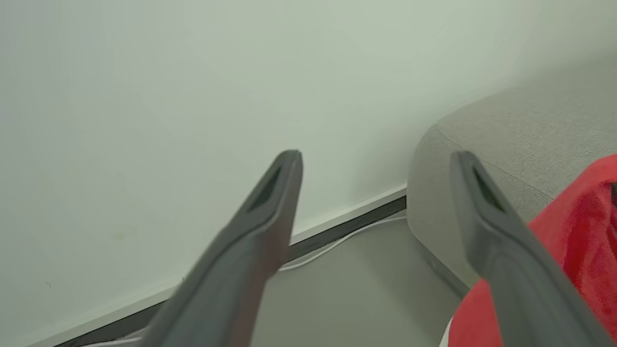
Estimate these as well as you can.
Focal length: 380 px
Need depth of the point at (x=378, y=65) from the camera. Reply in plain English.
Roughly 66.0 cm from the viewpoint.
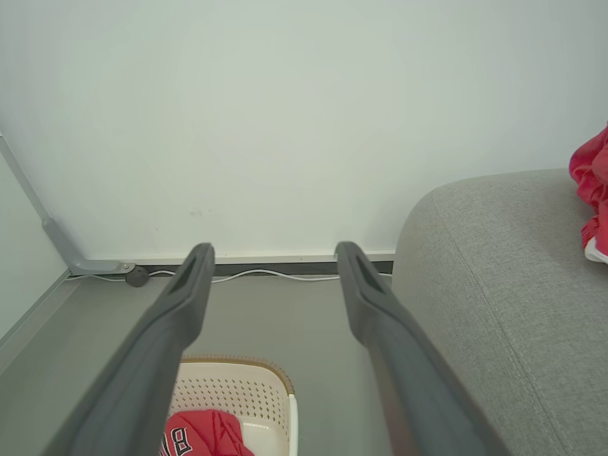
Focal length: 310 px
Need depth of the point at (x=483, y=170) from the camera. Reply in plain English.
Roughly 63.0 cm from the viewpoint.
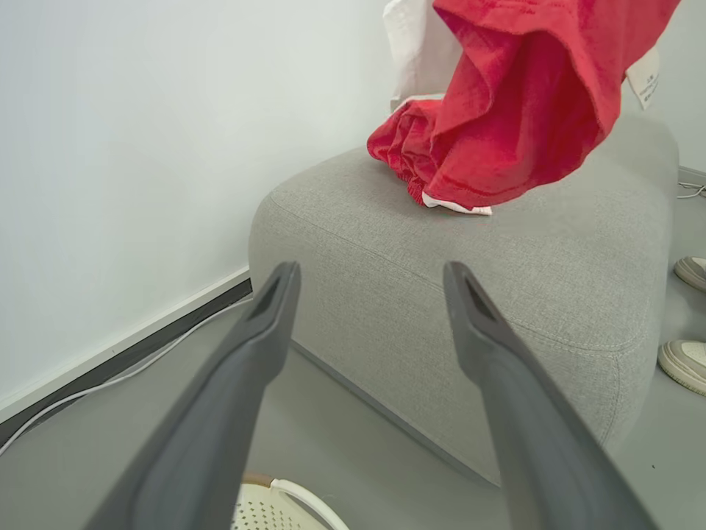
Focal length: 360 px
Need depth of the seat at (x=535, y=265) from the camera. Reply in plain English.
Roughly 36.7 cm from the viewpoint.
